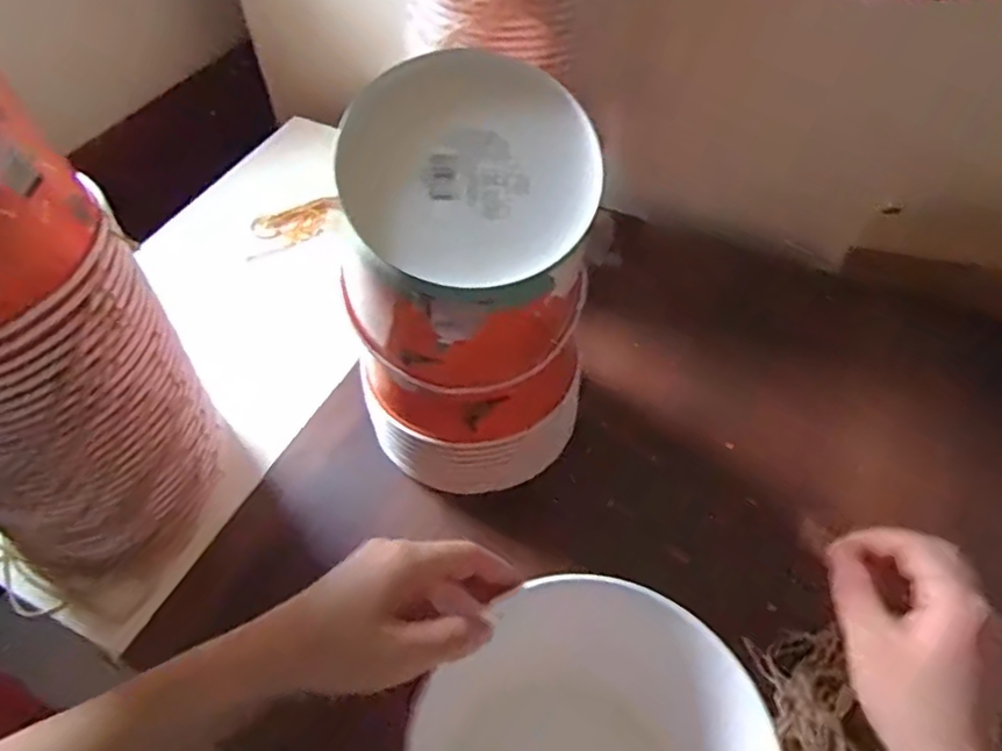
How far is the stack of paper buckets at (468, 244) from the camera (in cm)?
46.0
